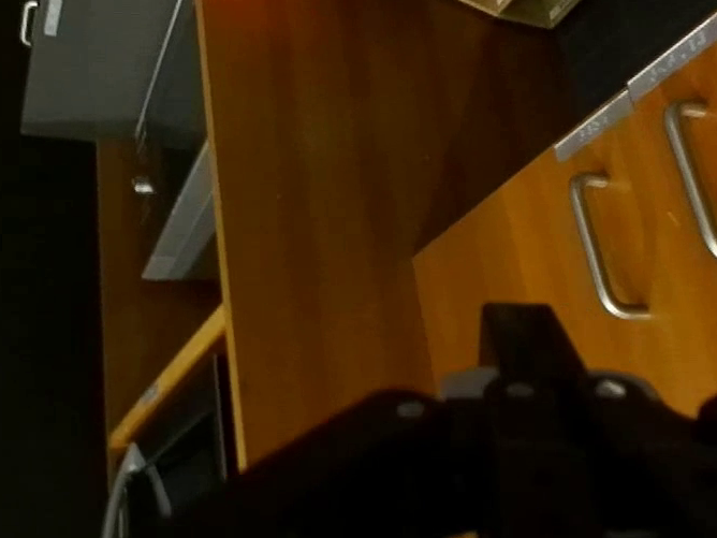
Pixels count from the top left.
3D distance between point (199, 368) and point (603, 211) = 46 cm
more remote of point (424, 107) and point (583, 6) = point (583, 6)
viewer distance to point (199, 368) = 82 cm
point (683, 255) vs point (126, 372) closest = point (683, 255)
